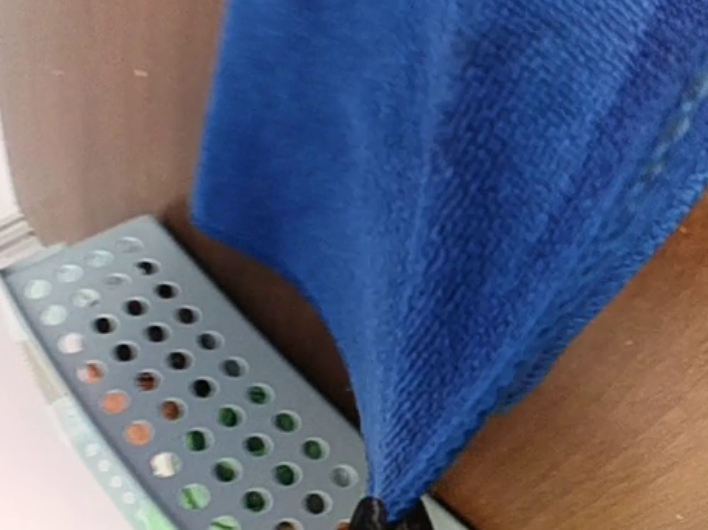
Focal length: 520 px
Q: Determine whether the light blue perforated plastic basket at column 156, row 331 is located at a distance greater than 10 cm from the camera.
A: Yes
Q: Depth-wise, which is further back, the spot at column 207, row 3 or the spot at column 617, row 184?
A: The spot at column 207, row 3
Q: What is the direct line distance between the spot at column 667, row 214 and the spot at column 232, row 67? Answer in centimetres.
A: 12.6 cm
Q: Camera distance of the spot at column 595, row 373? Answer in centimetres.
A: 12.1 cm
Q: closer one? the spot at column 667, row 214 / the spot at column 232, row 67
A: The spot at column 667, row 214
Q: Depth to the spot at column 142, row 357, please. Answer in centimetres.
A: 18.6 cm
